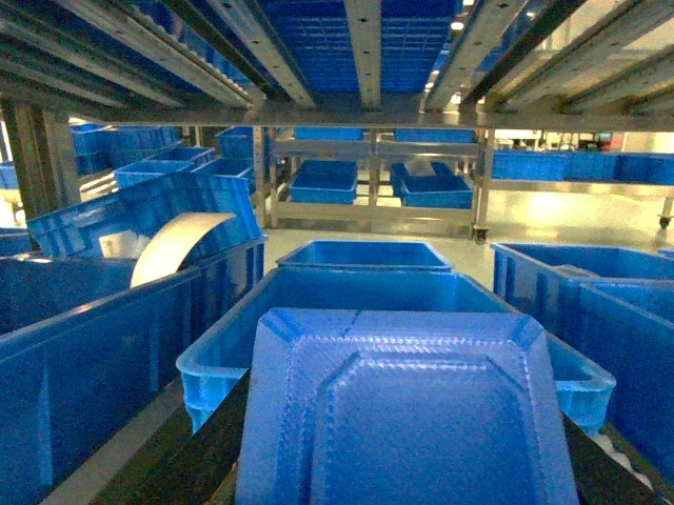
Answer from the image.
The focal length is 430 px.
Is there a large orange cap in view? no
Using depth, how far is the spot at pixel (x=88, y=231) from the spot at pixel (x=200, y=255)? 20.3 centimeters
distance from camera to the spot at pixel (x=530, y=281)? 85.5 centimeters
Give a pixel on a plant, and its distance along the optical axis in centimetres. There isn't a plant in this view.
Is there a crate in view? yes
